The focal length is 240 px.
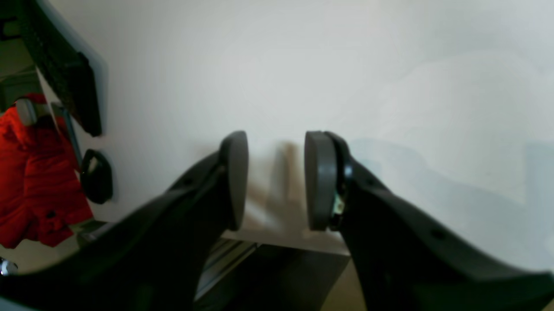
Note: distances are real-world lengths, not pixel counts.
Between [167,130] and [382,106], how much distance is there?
9.29 inches

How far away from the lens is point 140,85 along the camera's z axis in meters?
0.28

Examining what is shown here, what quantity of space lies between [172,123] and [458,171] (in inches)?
10.44

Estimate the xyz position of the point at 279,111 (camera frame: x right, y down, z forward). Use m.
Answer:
(-0.002, -0.037, 0.186)

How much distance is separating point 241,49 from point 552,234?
22.2 cm

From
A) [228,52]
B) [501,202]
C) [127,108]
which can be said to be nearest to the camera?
[501,202]

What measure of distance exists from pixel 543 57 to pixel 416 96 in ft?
0.17

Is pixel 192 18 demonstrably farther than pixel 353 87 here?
Yes

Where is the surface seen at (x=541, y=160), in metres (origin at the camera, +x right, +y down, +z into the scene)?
(0.123, 0.001, 0.109)

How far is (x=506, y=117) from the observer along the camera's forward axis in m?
0.11

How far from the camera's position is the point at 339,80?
0.15m

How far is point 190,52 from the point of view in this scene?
221 mm

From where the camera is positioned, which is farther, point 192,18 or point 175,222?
point 192,18

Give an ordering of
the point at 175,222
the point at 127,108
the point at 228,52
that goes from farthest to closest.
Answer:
the point at 127,108, the point at 228,52, the point at 175,222

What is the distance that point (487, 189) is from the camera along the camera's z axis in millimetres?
124

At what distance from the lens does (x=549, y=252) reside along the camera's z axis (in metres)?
0.11

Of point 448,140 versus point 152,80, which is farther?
point 152,80

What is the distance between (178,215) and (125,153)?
0.35m

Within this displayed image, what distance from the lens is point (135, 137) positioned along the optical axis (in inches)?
12.60

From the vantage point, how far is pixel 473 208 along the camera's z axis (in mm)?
129

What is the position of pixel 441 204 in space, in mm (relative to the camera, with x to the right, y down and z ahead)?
(94, 28, 138)

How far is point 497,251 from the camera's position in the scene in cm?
12.6
